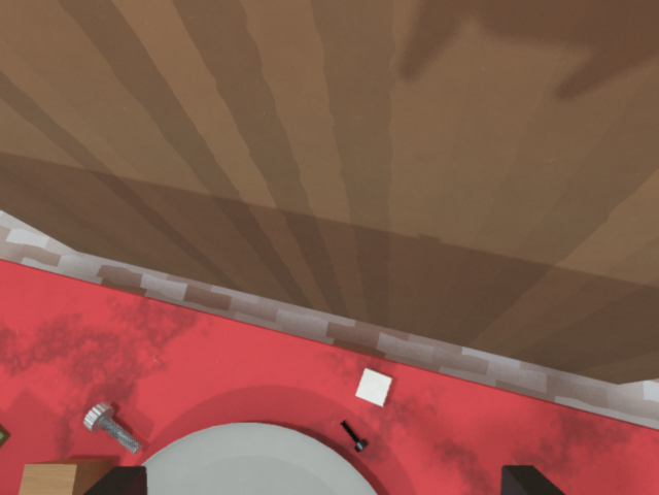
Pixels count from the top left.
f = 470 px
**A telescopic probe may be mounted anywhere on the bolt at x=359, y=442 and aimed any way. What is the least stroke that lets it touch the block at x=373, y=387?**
0.021 m.

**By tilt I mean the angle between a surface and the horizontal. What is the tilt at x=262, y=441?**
32 deg.

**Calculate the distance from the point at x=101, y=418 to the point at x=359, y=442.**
0.225 m.

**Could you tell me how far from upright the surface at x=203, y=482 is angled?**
90 deg.

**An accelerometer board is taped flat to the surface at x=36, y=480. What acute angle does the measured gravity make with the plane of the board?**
90 deg.

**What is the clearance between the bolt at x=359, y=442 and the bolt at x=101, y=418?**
0.170 m.

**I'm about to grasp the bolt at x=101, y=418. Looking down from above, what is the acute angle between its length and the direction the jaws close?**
34 deg.

